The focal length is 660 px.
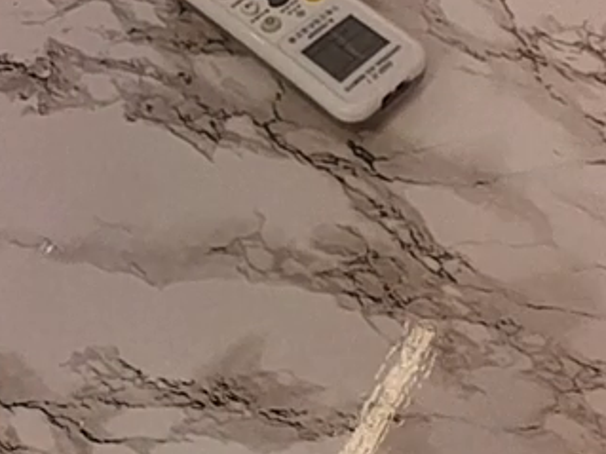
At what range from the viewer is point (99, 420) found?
0.730ft

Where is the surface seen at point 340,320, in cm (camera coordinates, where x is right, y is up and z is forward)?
(1.4, -3.3, 23.3)

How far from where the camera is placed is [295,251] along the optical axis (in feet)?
0.804

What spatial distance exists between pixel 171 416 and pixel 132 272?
5.9 centimetres

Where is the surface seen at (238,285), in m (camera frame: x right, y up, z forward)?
(-0.024, -0.022, 0.241)

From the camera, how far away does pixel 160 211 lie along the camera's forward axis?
25.7cm

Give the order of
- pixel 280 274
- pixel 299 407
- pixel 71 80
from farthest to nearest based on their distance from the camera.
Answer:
pixel 71 80
pixel 280 274
pixel 299 407

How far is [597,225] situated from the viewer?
0.240 m

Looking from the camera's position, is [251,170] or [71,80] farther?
[71,80]

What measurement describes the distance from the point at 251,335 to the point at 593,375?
0.124 meters

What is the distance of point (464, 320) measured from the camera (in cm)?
22.9

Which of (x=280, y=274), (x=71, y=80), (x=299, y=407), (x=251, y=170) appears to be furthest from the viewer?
(x=71, y=80)

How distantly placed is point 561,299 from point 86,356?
177 mm

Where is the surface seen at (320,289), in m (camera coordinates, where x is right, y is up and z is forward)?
(0.006, -0.023, 0.238)

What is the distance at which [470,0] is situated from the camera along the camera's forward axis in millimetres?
292

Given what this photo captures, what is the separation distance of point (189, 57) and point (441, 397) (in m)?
0.184

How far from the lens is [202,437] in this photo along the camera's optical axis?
218mm

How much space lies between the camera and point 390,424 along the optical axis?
21.6cm

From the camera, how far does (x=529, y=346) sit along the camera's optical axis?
22.2 centimetres

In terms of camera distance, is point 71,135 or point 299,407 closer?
point 299,407

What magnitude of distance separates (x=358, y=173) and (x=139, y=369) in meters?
0.112

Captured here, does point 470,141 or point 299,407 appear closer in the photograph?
point 299,407

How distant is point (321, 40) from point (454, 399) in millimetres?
148
